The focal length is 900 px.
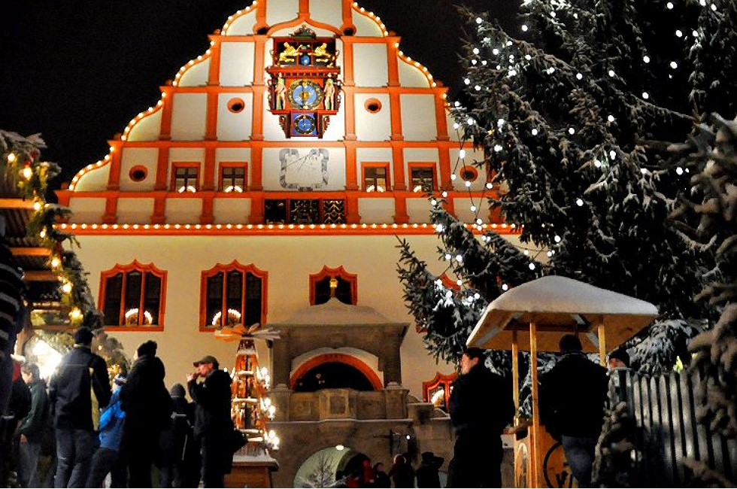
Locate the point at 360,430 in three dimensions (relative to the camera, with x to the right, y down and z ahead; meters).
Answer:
(-0.18, 4.36, 21.02)

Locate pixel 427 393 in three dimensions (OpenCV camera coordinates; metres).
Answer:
(1.47, 3.70, 22.38)

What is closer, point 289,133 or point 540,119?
point 540,119

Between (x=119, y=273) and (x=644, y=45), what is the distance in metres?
15.0

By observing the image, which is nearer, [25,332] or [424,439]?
[25,332]

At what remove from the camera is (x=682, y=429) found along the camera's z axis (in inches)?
232

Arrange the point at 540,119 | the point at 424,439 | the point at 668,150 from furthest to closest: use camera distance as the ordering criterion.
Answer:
the point at 424,439, the point at 540,119, the point at 668,150

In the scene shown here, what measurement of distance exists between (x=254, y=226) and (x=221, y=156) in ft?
7.51

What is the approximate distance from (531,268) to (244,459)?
472 centimetres

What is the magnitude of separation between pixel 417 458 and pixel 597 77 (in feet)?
35.0

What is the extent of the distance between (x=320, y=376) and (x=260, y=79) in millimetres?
8349

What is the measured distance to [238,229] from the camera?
23.3m

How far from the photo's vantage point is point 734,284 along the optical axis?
15.6 feet

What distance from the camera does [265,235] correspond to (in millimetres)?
23422

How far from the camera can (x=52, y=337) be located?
47.9 ft

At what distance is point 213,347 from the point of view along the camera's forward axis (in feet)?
73.7

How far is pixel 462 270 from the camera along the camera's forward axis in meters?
12.8

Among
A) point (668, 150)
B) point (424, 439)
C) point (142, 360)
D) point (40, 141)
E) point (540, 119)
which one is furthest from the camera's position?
point (424, 439)

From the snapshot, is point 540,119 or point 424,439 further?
point 424,439

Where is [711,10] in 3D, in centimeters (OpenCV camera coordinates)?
(441, -301, 1153)

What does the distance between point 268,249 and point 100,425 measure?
1497cm

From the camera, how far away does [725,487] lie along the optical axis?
5.09 meters

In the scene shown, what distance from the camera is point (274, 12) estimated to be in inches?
1013
